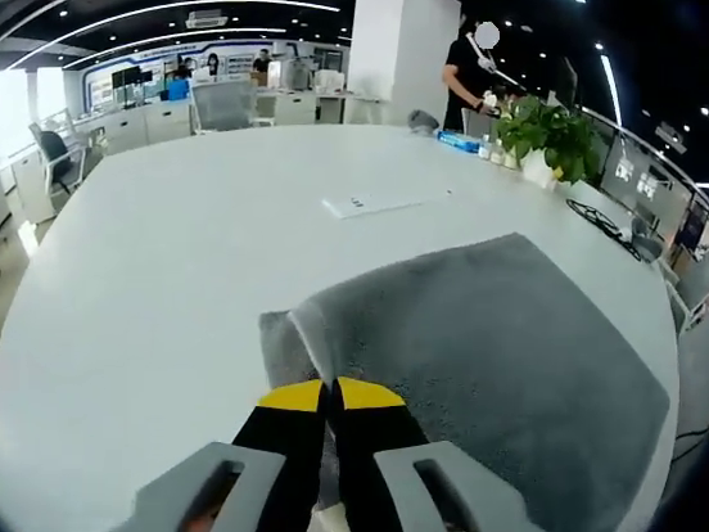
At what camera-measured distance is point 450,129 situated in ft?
5.10

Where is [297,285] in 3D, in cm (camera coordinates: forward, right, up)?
(23.3, -5.0, -1.7)

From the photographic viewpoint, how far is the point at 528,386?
0.16 m

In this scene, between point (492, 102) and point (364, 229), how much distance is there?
1.25 metres

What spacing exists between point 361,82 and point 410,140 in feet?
10.24

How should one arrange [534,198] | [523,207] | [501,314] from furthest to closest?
[534,198]
[523,207]
[501,314]

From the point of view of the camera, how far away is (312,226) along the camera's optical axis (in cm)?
31.2

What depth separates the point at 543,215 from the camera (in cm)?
48.5

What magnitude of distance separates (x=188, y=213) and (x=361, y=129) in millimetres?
725

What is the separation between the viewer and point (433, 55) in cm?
266.6

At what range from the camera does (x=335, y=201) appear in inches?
14.73

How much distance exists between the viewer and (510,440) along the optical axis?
0.423ft

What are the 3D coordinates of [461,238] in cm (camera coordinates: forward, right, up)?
(33.9, 14.2, 3.5)

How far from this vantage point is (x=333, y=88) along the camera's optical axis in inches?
107.66

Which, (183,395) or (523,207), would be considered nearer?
(183,395)

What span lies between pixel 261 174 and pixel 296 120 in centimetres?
229.4

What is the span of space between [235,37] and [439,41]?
4749 millimetres

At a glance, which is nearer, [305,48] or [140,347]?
[140,347]

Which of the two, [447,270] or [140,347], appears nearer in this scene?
[140,347]

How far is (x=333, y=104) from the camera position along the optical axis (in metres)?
3.97

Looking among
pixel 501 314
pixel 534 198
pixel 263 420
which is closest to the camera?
pixel 263 420

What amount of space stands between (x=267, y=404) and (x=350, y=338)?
0.10 metres

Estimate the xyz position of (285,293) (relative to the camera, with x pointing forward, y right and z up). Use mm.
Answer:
(224, -58, -24)
